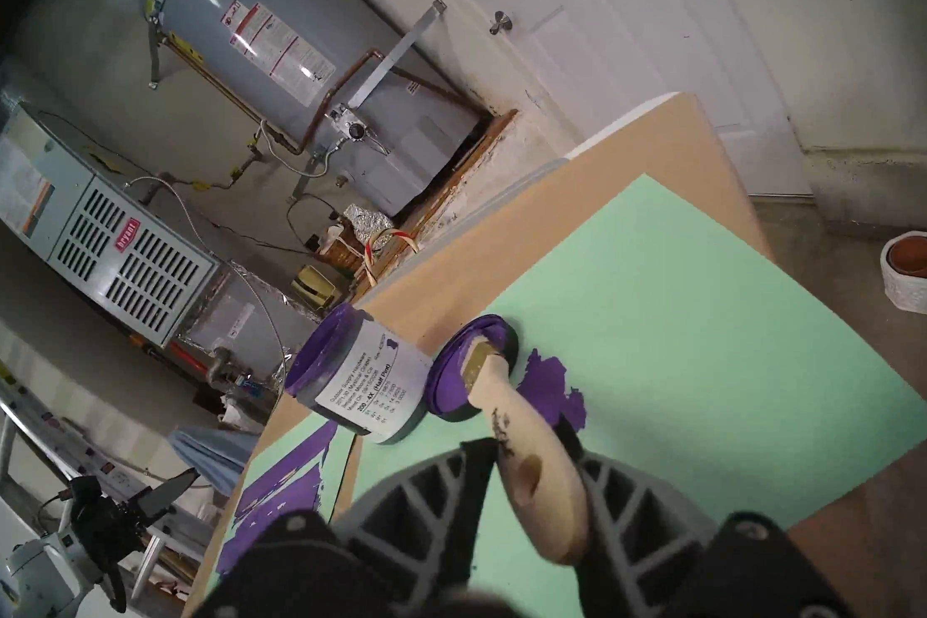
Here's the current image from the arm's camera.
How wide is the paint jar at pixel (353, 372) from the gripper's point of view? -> 6.6 centimetres
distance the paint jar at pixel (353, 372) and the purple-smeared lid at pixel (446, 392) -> 5.7 centimetres
